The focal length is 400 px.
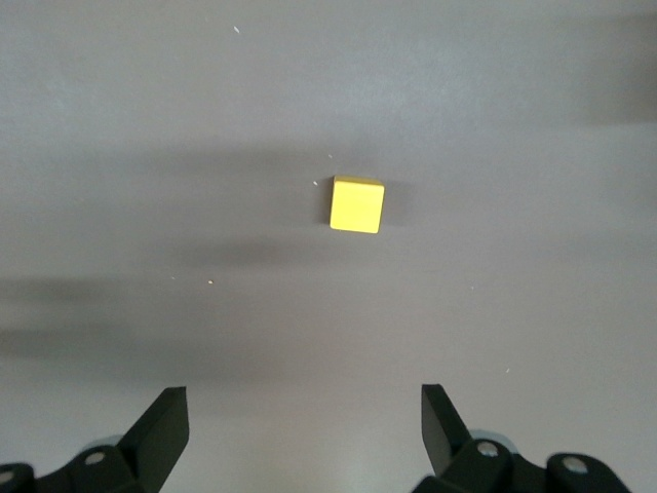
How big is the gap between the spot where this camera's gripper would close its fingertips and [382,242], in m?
0.308

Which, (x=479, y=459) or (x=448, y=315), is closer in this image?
(x=479, y=459)

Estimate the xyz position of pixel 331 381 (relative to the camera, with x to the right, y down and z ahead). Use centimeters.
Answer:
(0.0, 17.3, 51.5)

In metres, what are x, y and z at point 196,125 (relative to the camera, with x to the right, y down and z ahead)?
(-0.143, -0.130, 0.420)

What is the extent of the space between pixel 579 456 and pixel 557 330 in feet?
1.474

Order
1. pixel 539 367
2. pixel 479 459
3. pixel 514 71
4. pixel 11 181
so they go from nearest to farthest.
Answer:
pixel 479 459 < pixel 514 71 < pixel 11 181 < pixel 539 367

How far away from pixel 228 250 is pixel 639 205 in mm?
466

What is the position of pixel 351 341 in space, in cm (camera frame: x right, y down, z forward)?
(2.6, 11.7, 49.6)

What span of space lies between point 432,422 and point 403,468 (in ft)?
1.632

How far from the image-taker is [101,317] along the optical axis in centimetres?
49.1

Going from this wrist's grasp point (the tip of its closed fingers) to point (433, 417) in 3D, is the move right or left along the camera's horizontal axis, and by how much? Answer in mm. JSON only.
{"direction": "right", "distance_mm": 45}

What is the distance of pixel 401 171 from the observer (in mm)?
432

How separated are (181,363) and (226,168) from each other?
0.259m

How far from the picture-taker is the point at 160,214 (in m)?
0.450

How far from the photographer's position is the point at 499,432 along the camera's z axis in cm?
53.6

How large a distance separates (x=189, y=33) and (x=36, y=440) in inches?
22.67

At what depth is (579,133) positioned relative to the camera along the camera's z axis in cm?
41.6

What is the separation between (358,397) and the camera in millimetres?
521

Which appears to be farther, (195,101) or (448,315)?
(448,315)

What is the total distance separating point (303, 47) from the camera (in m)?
0.396

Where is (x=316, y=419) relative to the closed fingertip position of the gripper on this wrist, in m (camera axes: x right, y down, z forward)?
(-0.009, 0.171, 0.370)

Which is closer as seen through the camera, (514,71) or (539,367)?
(514,71)

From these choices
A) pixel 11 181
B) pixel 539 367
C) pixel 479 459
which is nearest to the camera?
pixel 479 459

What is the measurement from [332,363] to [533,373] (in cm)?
25.9

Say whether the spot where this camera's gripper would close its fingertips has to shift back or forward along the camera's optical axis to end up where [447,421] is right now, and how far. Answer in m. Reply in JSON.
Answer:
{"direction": "back", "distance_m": 0.043}

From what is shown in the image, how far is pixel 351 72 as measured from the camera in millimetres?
402

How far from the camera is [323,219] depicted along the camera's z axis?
0.450 m
